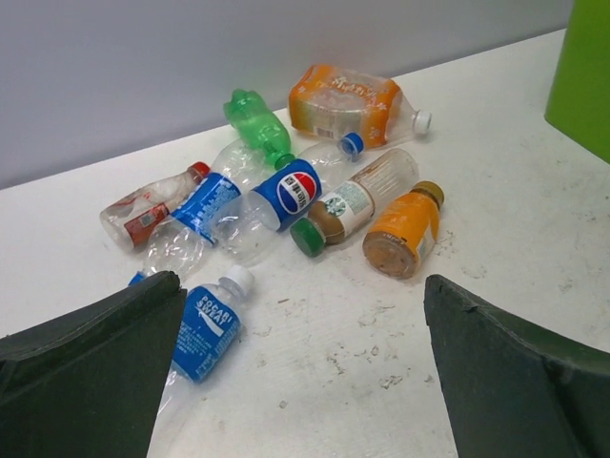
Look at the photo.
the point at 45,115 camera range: 594 mm.
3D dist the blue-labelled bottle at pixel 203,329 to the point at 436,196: 288 mm.
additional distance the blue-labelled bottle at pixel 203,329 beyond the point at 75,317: 279 mm.
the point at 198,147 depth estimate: 648 mm.
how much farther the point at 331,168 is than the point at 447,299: 429 mm.
